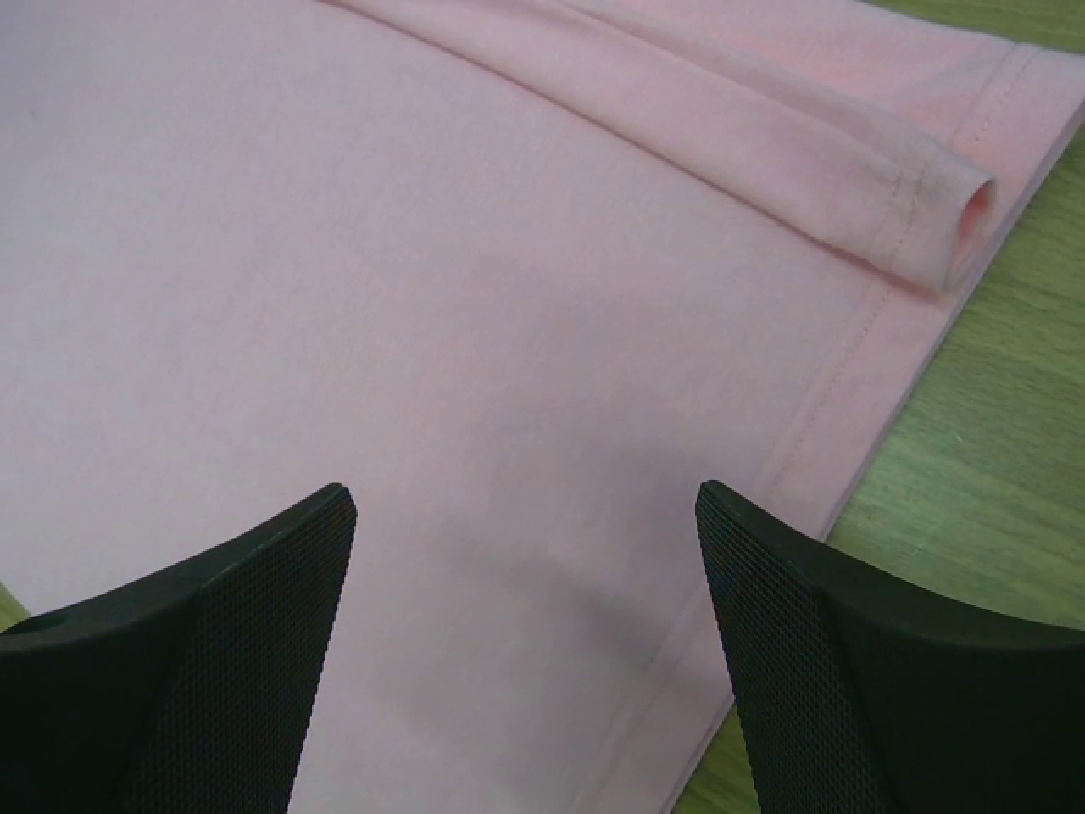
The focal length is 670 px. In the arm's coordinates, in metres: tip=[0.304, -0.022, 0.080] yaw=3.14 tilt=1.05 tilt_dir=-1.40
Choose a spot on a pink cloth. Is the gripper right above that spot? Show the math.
Pink cloth: pixel (311, 253)
Going straight down, the gripper lands at: (592, 502)
Gap right in the picture ≈ -0.107 m
Gap up in the picture ≈ 0.096 m
Picture right, in the arm's axes = (cos(yaw), sin(yaw)) = (cos(3.14), sin(3.14)) = (-1.000, 0.002)
Picture up, in the arm's axes = (-sin(yaw), cos(yaw)) = (-0.002, -1.000)
Move = gap right × picture right + gap up × picture up = -0.107 × (-1.000, 0.002) + 0.096 × (-0.002, -1.000) = (0.107, -0.096) m
New position = tip + move = (0.304, -0.022) + (0.107, -0.096) = (0.411, -0.118) m
Length of the move = √(0.107² + (-0.096)²) = 0.144 m
Lined up (within 0.02 m)? 0.144 ≥ 0.02, so no
